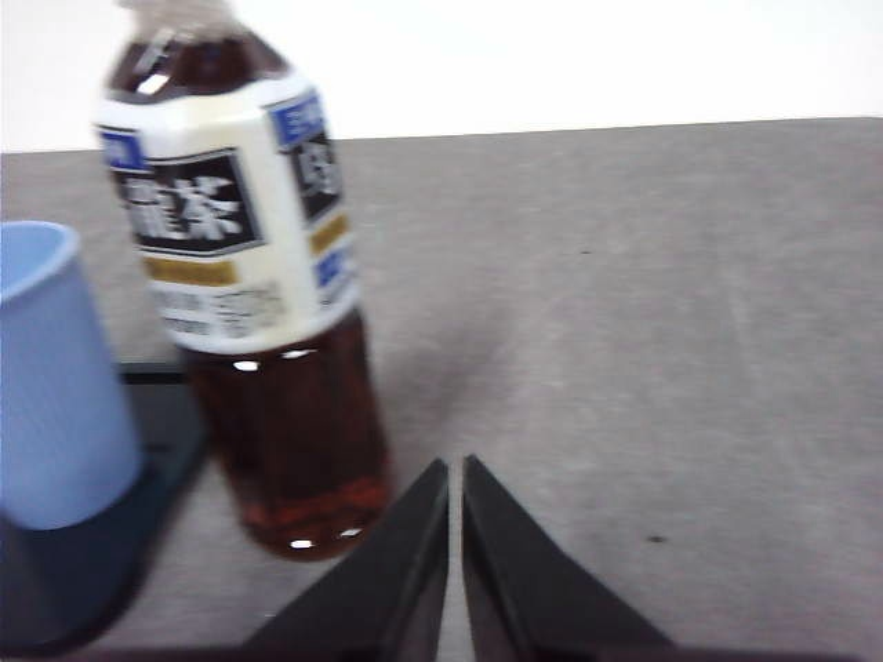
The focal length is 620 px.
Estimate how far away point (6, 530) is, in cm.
25.4
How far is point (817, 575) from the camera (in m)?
0.225
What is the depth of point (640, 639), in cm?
6.7
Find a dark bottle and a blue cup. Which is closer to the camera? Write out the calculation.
Dark bottle: pixel (255, 261), depth ~ 18.8 cm
Blue cup: pixel (51, 379), depth ~ 22.4 cm
Comparison: 18.8 < 22.4
Closer: dark bottle
